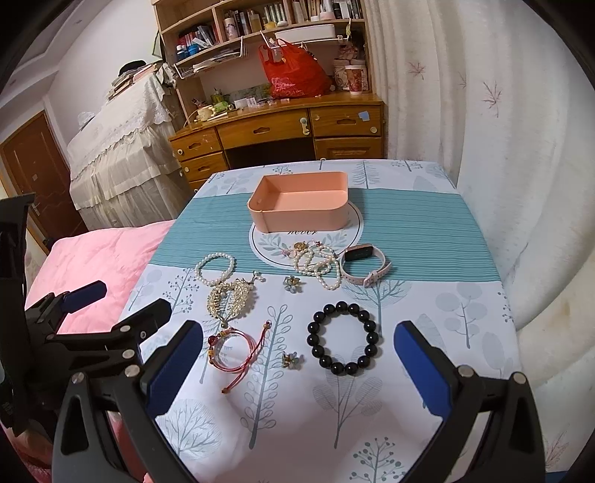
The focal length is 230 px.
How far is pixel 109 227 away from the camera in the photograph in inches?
60.01

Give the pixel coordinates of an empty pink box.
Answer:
(299, 206)

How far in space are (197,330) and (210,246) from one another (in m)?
0.334

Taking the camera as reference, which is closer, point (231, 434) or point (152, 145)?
point (231, 434)

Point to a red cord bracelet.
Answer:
(232, 351)

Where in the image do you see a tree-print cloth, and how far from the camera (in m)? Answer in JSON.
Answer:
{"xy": [446, 334], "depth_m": 0.227}

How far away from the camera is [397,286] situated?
28.8 cm

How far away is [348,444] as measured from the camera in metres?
0.172

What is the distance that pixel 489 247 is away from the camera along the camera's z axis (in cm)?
29.7

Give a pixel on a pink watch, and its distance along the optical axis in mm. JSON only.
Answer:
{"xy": [364, 266], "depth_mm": 322}

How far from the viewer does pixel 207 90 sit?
1.244m

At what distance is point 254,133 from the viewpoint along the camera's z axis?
1020 mm

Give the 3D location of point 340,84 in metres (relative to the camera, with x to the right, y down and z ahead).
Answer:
(0.248, -1.023, 1.060)

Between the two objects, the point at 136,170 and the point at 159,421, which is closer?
the point at 159,421

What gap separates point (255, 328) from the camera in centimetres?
28.4

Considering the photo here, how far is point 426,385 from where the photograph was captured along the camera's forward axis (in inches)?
2.81

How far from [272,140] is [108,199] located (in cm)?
139.4

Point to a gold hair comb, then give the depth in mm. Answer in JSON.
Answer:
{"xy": [232, 297], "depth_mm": 325}

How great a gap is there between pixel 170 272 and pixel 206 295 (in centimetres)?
11.5

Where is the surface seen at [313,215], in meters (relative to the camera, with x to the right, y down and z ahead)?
(0.024, -0.065, 0.362)

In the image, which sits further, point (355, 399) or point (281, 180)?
point (281, 180)

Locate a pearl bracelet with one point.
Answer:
(215, 268)

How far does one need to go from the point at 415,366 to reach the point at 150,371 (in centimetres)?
11.0
